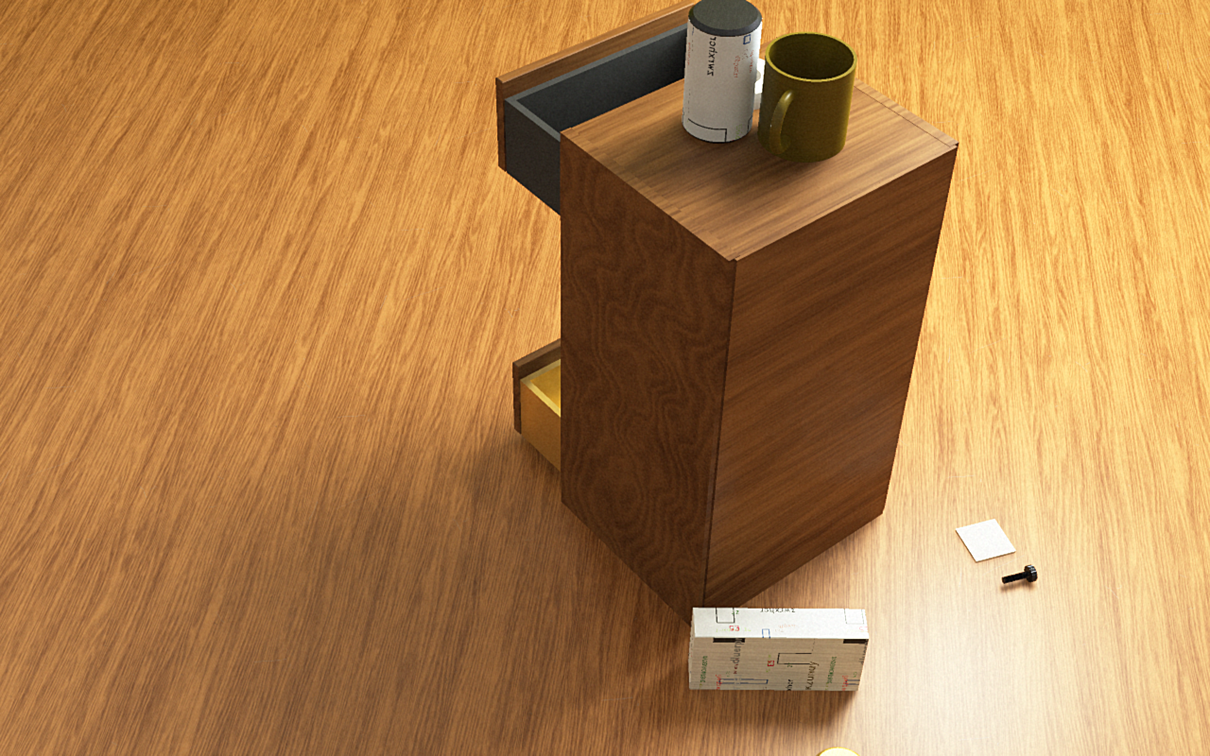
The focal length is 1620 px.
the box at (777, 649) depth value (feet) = 5.4
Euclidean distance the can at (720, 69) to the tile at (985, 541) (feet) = 2.2
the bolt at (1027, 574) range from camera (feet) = 5.9
